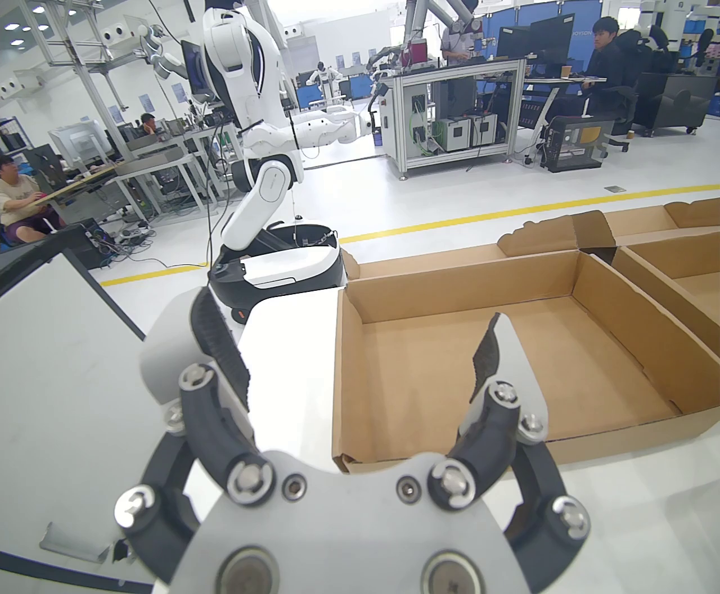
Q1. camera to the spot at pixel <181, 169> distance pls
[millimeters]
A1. 2968 mm

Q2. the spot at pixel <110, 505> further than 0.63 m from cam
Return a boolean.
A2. False

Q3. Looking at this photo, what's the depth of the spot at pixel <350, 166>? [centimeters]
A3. 353 cm

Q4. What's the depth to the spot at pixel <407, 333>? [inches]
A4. 14 in

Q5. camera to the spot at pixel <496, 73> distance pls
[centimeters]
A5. 250 cm

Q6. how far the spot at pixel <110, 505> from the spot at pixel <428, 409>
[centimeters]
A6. 48 cm

